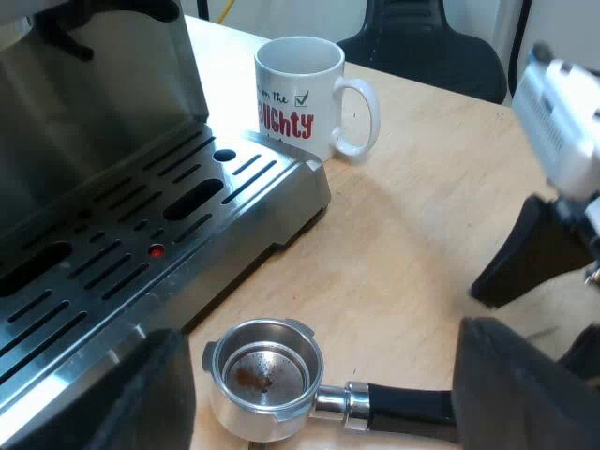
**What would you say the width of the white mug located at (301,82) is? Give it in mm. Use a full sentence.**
A gripper closing on the white mug located at (301,82) needs an opening of about 108 millimeters.

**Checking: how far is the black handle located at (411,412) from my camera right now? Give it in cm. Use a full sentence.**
In camera coordinates, the black handle located at (411,412) has a depth of 31.3 centimeters.

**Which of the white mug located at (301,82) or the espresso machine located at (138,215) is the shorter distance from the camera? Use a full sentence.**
Comparing the white mug located at (301,82) and the espresso machine located at (138,215), the smaller distance from the camera belongs to the espresso machine.

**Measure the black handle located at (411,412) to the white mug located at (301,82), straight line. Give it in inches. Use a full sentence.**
The 3D distance between the black handle located at (411,412) and the white mug located at (301,82) comes to 11.5 inches.

